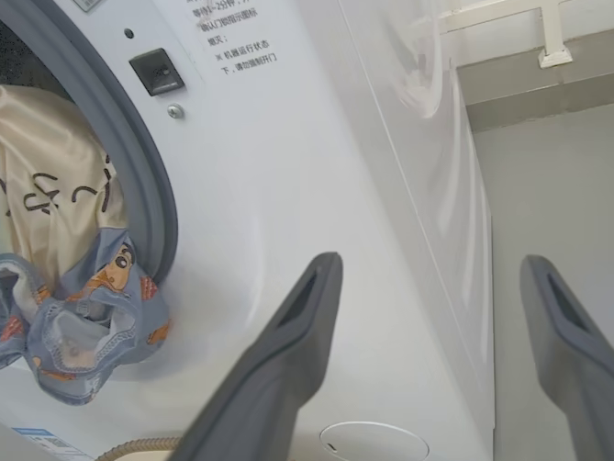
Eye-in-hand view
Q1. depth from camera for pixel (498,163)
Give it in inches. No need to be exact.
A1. 27 in.

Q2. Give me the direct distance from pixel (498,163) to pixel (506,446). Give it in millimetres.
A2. 444 mm.

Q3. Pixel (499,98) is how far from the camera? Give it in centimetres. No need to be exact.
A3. 72 cm.

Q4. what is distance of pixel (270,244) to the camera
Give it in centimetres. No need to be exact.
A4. 26 cm.

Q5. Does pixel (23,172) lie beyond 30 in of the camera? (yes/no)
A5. No.

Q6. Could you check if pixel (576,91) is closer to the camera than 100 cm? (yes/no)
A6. Yes.

